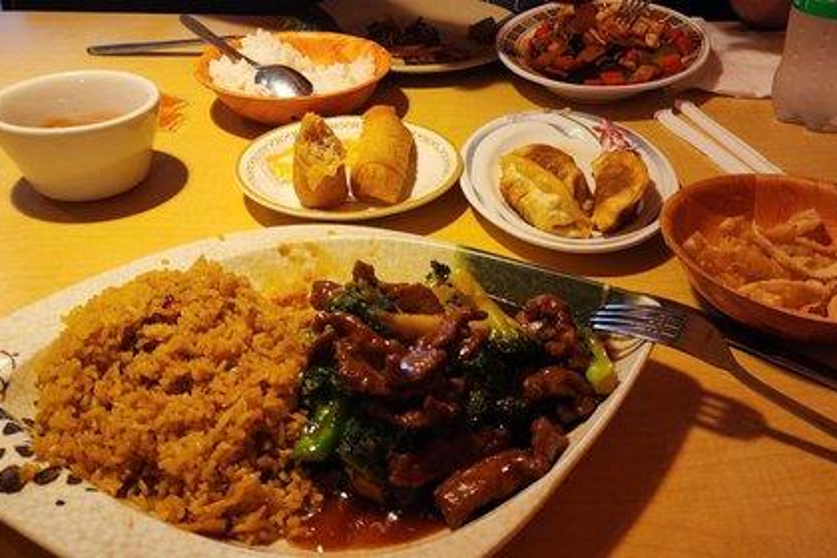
Query: Could you tell me how long the plate of dumplings seen at <566, 180> is in the real world (cm)? No need to be exact.
Result: 12 cm
Query: Can u tell how long the plate of egg roll seen at <347, 166> is
Measure in cm. No need to be exact.
Result: 13 cm
Query: Along whichever side is longest, how long is the round white plate seen at <279, 186> (cm)? No need to be exact.
Result: 14 cm
Query: Which is the more faraway one, the white paper napkin seen at <760, 62> or the round white plate seen at <279, 186>?
Result: the white paper napkin
